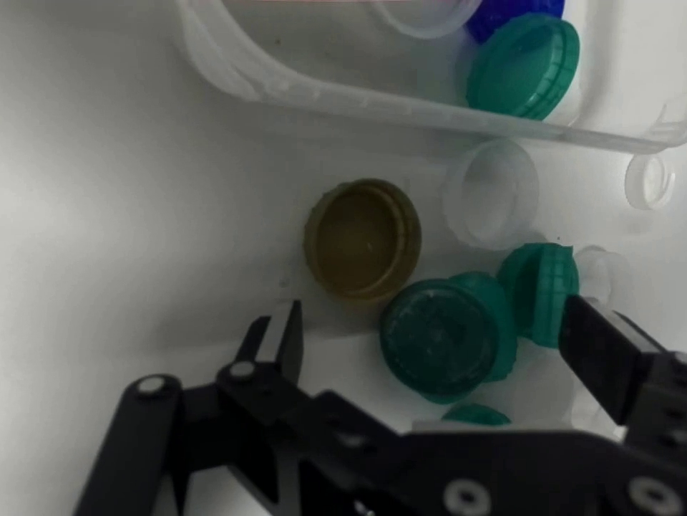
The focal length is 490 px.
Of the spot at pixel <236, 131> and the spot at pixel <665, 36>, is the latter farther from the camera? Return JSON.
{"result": true}
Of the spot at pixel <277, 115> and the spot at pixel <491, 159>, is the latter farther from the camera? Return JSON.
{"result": true}
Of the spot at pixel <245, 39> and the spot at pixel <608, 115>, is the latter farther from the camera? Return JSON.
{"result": true}
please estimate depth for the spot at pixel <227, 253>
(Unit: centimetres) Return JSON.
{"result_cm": 14.4}
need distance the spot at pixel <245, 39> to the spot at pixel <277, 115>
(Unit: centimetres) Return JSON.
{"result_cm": 2.2}
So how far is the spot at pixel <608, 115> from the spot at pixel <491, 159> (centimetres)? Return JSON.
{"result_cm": 7.5}
